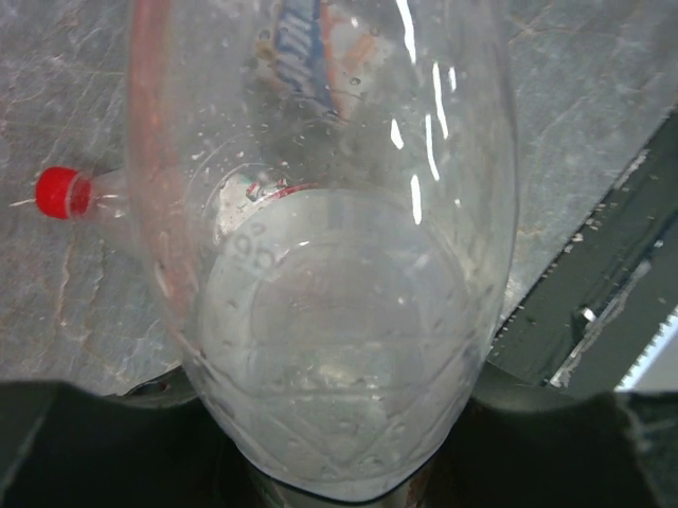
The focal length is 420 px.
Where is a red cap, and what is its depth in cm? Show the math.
Location: (61, 189)
Endpoints: (63, 167), (63, 218)
Apparent size = 218 - 167 = 51 px
Real size ≈ 3.0 cm
Distance from the camera = focal length · real size / apparent size = 420 · 3.0 / 51 = 24.7 cm
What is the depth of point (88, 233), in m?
0.28
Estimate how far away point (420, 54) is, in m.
0.30
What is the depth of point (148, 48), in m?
0.28
